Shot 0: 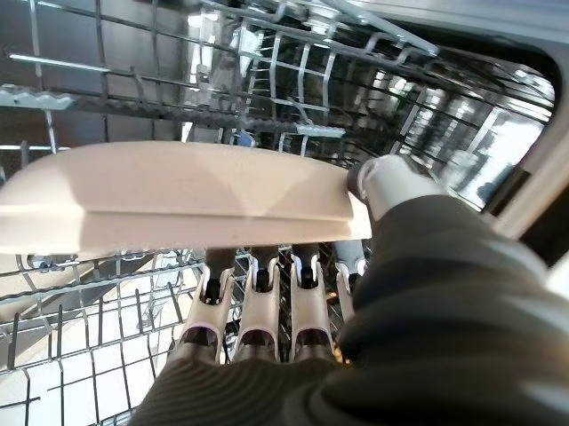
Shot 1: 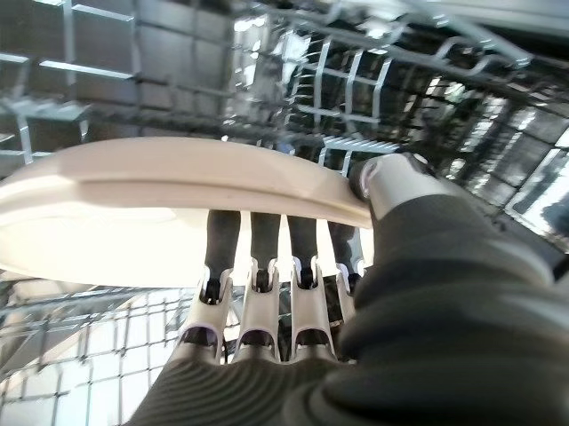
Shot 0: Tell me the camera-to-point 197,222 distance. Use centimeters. 10.4 centimeters
